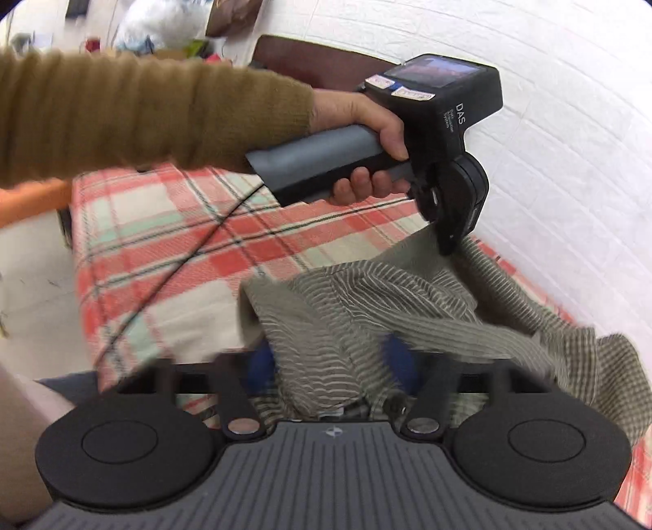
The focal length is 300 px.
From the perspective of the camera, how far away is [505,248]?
55.4 cm

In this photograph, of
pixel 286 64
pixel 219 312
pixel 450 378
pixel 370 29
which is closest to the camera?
pixel 450 378

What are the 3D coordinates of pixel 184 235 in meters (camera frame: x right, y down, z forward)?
(-0.178, -0.045, 0.326)

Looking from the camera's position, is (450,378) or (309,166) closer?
(450,378)

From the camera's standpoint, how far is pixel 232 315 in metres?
0.27

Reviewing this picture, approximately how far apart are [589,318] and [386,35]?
2.528ft

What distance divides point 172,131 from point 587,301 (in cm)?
67.6

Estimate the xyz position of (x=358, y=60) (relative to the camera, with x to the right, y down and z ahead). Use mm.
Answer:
(58, -529, 621)

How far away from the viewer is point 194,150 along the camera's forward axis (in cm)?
17.9

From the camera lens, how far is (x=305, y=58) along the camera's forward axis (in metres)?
0.73

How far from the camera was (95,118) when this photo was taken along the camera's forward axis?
13.4 centimetres

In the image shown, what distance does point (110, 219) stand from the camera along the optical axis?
0.31m

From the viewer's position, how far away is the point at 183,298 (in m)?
0.26

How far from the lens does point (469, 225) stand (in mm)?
214

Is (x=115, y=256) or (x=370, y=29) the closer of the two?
(x=115, y=256)

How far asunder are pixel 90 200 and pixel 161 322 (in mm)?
271

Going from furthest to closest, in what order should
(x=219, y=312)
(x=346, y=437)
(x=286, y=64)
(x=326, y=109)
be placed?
(x=286, y=64)
(x=219, y=312)
(x=326, y=109)
(x=346, y=437)

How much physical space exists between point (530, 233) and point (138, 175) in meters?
0.72

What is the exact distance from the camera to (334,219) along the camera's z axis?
41.2 centimetres

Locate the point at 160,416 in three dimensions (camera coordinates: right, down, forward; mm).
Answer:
(-39, 32, 54)

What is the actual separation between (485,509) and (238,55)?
136.3cm

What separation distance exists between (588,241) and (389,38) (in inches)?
24.41

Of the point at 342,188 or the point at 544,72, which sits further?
the point at 544,72
